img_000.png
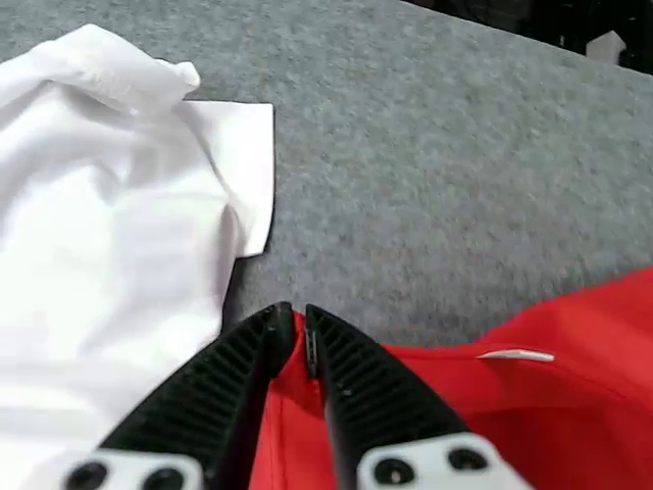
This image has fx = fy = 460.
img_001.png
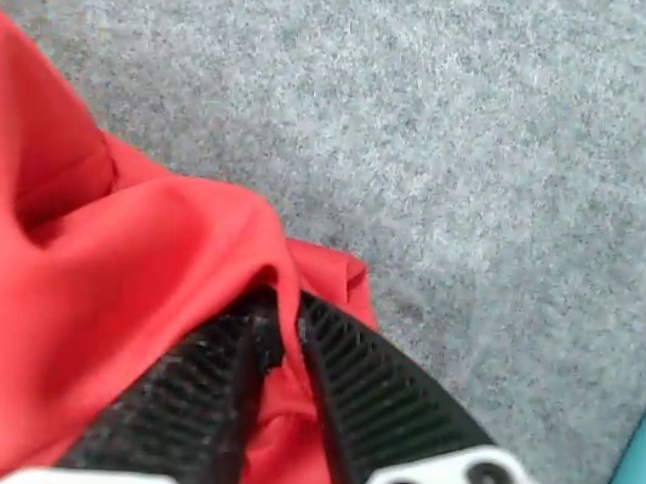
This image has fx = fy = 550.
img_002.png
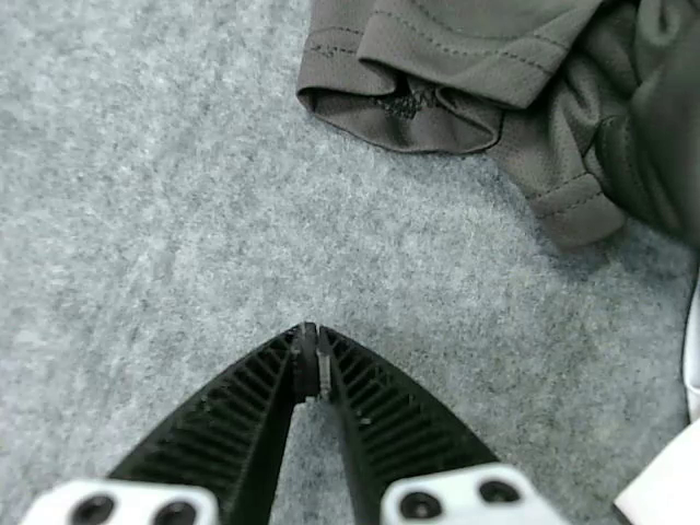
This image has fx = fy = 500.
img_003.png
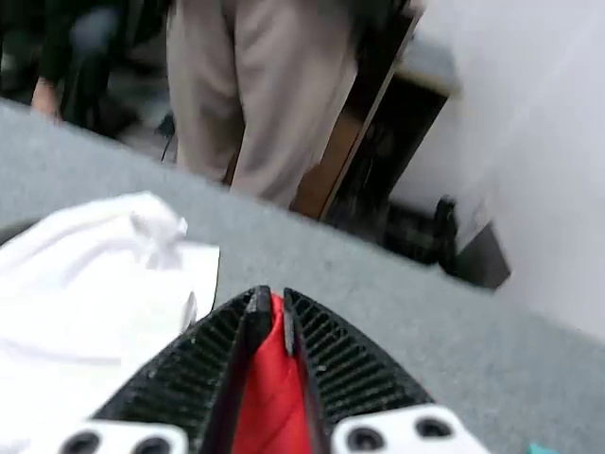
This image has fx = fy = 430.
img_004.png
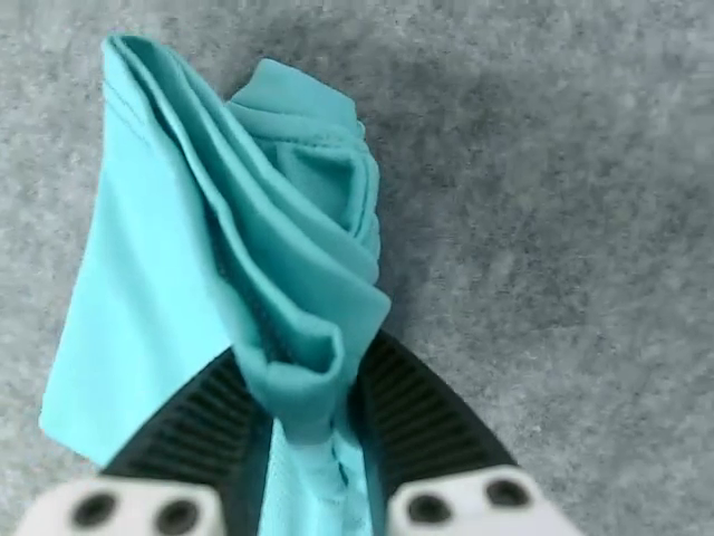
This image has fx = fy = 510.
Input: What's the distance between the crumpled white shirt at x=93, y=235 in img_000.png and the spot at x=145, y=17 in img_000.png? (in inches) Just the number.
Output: 7.7
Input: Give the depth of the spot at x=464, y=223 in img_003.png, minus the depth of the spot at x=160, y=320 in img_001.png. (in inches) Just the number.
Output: 46.0
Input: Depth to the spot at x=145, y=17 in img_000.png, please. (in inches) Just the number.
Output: 13.8
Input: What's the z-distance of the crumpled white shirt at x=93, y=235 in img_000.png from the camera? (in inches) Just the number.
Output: 9.6
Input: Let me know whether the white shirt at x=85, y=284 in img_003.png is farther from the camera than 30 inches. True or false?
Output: false
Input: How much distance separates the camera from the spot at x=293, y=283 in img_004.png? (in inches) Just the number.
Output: 4.8
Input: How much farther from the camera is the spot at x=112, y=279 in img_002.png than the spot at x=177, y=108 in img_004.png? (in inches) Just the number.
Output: 1.0
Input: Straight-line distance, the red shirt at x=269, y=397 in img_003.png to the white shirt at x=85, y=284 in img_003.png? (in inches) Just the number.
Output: 14.0
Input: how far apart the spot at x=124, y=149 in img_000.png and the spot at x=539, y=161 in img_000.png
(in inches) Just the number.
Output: 10.6
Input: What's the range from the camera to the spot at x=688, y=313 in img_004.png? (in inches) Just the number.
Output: 6.6
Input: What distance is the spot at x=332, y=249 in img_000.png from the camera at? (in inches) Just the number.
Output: 11.5
